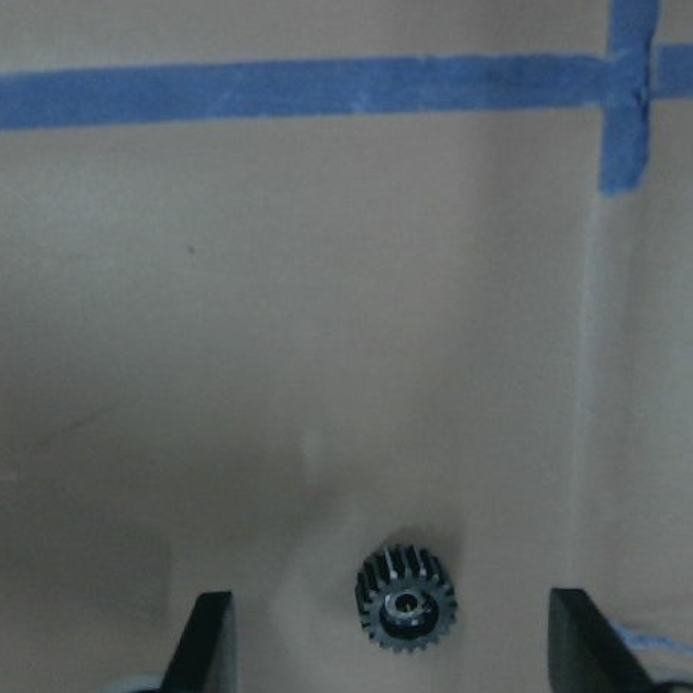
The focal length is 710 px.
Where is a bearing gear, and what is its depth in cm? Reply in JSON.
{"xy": [402, 593], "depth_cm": 15.6}
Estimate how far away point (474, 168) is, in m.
0.139
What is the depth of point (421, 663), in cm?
17.1
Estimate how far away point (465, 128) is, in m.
0.137
